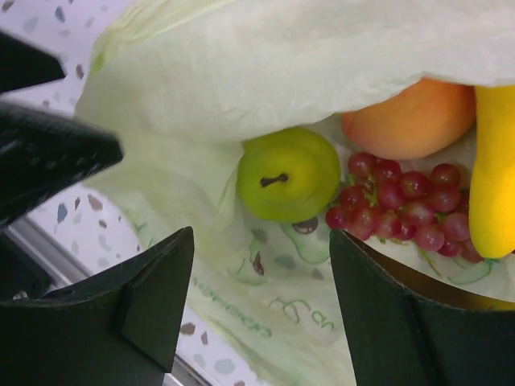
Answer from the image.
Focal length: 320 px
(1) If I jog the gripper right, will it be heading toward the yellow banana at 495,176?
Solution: Yes
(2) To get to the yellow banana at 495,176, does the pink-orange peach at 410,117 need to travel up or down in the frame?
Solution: Down
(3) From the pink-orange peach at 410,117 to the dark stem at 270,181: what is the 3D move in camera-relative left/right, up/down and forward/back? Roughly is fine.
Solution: 0.08 metres to the left, then 0.04 metres down, then 0.02 metres forward
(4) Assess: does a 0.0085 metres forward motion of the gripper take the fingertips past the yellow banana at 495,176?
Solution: No
